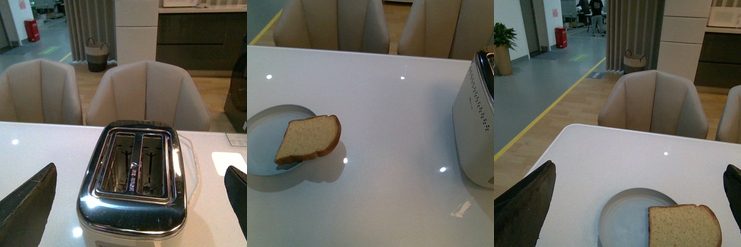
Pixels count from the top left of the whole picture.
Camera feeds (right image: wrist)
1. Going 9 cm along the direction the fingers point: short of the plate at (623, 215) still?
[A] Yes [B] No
[A]
